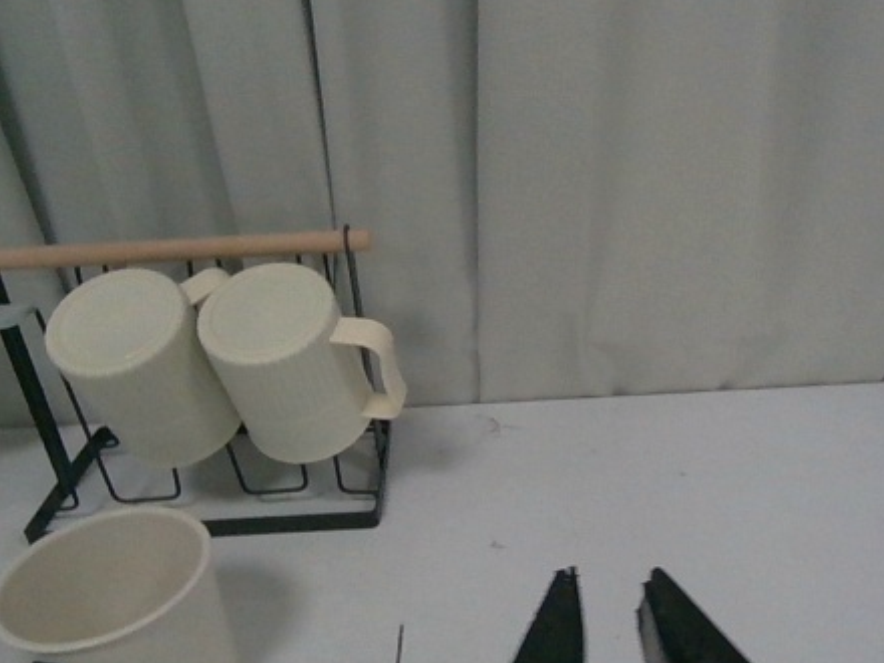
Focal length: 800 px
sideways + vertical offset from gripper axis to the cup at <111, 601>
Measure in centimetres. Use signs: + is right and down.
-21.6, 22.5

Estimate depth: the cup at <111, 601>. Measure in centimetres.
41.3

